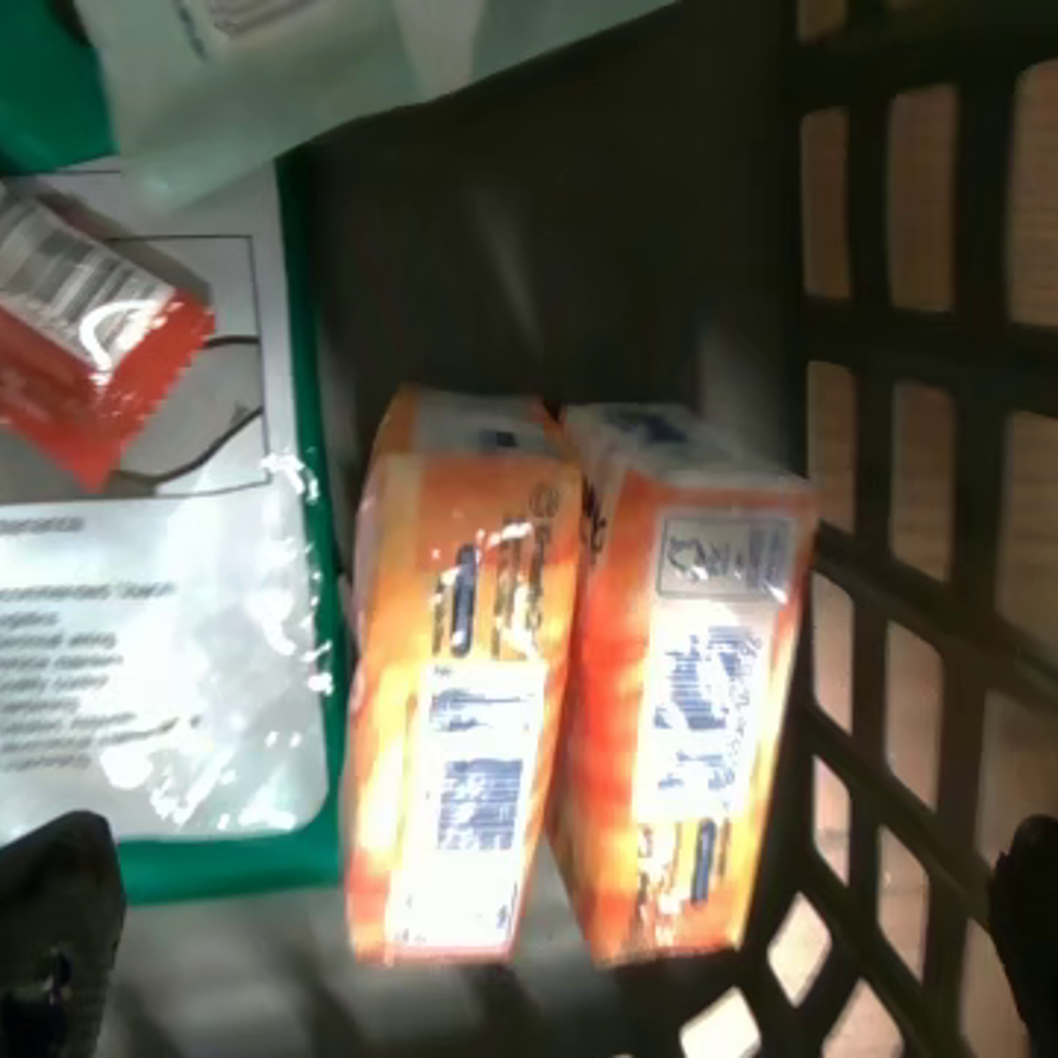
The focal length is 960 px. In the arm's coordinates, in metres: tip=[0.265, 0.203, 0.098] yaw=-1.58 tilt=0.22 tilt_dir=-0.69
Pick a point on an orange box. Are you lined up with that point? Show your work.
Orange box: at (468, 553)
Spot straight below the gripper: (509, 710)
Error right in the picture ≈ -0.004 m
Error up in the picture ≈ 0.023 m
Picture right, in the arm's axes = (cos(yaw), sin(yaw)) = (cos(-1.58), sin(-1.58)) = (-0.009, -1.000)
Picture up, in the arm's axes = (-sin(yaw), cos(yaw)) = (1.000, -0.009)
Move = error right * picture right + error up * picture up = -0.004 * (-0.009, -1.000) + 0.023 * (1.000, -0.009) = (0.023, 0.004) m
Goal = tip + move = (0.265, 0.203) + (0.023, 0.004) = (0.288, 0.207) m
Length of the move = sqrt(0.023^2 + 0.004^2) = 0.023 m
Lined up (within 0.02 m)? 0.023 >= 0.02, so no
